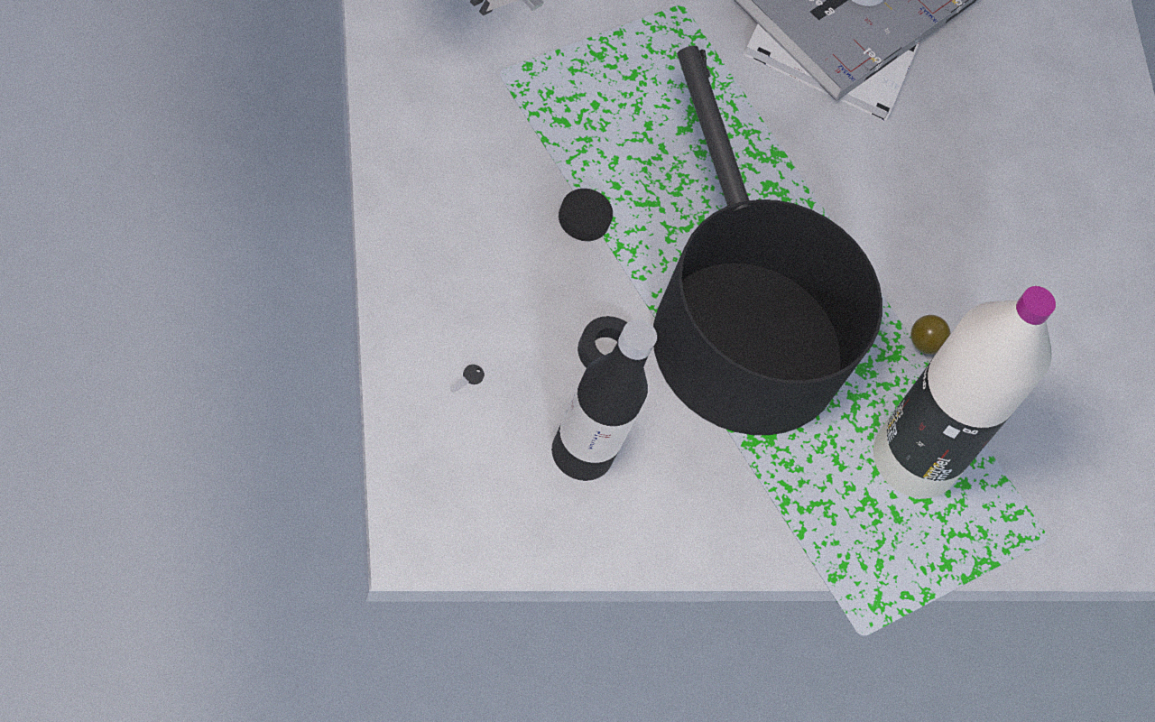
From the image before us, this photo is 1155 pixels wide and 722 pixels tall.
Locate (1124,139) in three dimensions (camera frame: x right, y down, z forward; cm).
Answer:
(59.6, -24.1, 243.5)

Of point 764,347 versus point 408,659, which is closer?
point 764,347

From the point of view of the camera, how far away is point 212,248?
10.384ft

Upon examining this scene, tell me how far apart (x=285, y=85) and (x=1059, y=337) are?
1441 mm

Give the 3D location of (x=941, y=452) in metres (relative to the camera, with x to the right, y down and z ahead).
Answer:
(0.339, 0.085, 2.079)

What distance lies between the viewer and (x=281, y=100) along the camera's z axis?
3308mm

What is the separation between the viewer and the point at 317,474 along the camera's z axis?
3034 millimetres

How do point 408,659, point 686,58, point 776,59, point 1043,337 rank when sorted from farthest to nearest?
point 408,659, point 776,59, point 686,58, point 1043,337

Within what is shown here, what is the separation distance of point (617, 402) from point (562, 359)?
196 mm

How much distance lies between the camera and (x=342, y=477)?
3039 mm

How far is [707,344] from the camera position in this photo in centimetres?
205.9

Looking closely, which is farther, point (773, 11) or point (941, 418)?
point (773, 11)

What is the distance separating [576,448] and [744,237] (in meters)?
0.303

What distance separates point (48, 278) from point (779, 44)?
47.45 inches

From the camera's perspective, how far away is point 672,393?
7.092 ft

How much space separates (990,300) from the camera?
2.294m

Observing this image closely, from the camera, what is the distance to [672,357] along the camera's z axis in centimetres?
213.2
